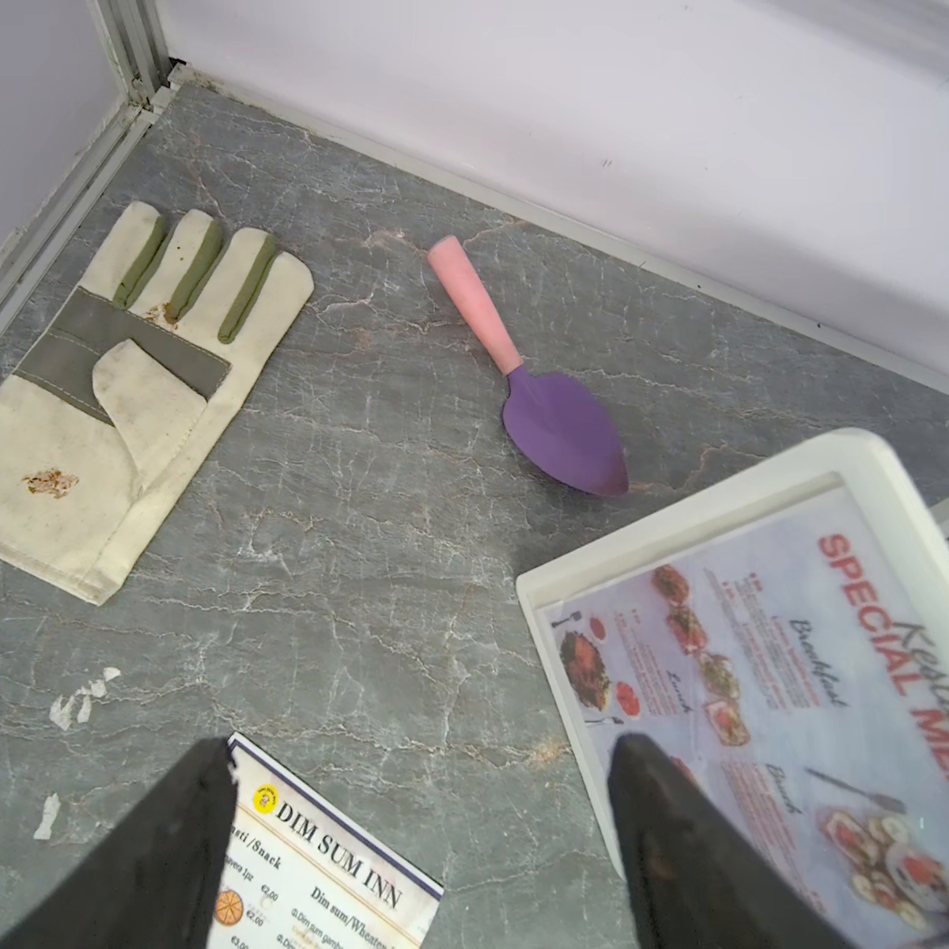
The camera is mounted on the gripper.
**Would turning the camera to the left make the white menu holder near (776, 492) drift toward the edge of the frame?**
yes

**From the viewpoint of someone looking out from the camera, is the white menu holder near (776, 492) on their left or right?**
right

